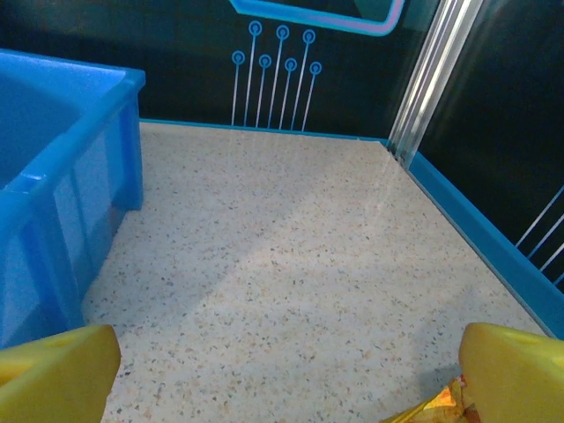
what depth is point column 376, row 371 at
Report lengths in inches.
8.8 inches
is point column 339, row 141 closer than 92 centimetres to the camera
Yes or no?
Yes
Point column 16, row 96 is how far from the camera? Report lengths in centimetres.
27.0 centimetres
